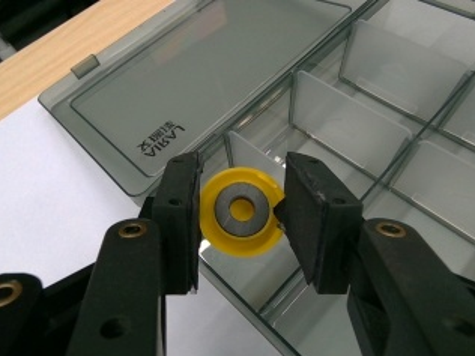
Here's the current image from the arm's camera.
<question>Before I do anything, I need to know how wide the grey metal core is.
A. 1.6 cm
B. 2.9 cm</question>
<answer>A</answer>
<question>Estimate the true distance between the yellow disc at pixel 250,245 and the grey metal core at pixel 241,191.
A. 3.2 cm
B. 1.6 cm</question>
<answer>B</answer>
<question>what is distance of the grey metal core to the camera
A. 20.5 cm
B. 9.6 cm</question>
<answer>B</answer>
